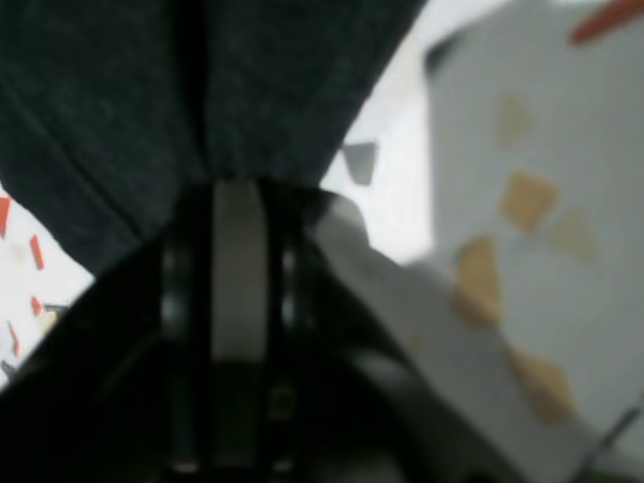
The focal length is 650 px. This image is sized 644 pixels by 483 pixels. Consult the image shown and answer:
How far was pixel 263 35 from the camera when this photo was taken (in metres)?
0.117

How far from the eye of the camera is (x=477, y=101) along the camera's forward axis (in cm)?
10.1

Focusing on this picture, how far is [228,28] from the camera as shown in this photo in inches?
4.78

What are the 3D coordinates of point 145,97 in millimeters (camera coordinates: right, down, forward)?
(-40, -32, 143)

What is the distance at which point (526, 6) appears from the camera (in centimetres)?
9.4

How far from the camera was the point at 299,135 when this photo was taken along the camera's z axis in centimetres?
12.0

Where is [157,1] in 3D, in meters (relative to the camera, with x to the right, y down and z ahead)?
(-0.034, -0.048, 0.131)

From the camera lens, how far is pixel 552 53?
0.310ft

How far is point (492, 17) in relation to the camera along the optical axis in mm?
97

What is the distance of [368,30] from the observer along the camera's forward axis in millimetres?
107

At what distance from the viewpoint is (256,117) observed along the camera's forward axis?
124 millimetres

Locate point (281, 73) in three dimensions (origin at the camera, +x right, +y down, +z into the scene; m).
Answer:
(-0.008, -0.030, 0.118)
